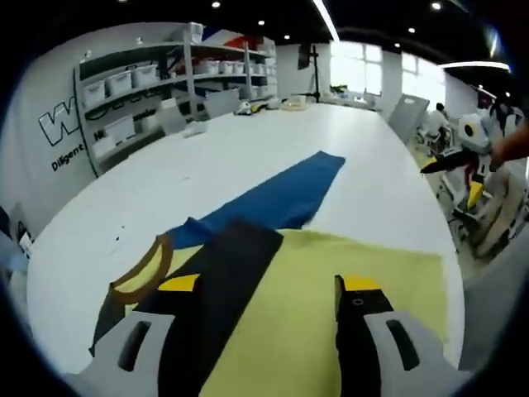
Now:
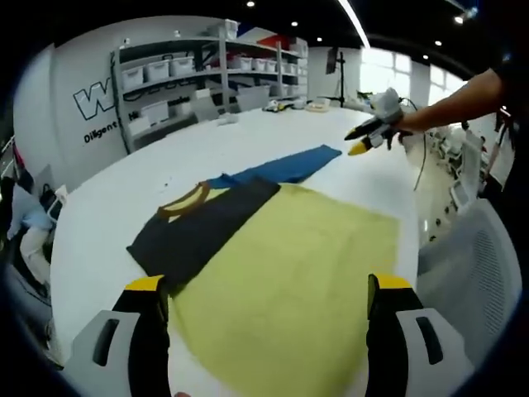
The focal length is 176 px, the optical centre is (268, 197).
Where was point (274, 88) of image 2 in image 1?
[243, 91]
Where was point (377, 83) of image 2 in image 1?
[348, 75]
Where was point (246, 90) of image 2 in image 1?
[215, 95]
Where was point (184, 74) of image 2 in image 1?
[148, 84]
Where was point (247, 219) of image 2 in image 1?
[241, 312]
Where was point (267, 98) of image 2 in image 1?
[237, 101]
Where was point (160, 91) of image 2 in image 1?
[125, 105]
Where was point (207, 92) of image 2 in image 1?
[174, 101]
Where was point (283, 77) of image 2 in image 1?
[252, 78]
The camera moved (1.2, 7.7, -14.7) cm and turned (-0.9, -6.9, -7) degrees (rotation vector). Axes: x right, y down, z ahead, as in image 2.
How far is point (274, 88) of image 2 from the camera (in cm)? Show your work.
Same point in image 1: (243, 91)
Lens distortion: too large to triangulate
Depth ≈ 328.3 cm
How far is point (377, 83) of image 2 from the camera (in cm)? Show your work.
Same point in image 1: (348, 75)
Lens distortion: too large to triangulate
Depth ≈ 379.1 cm
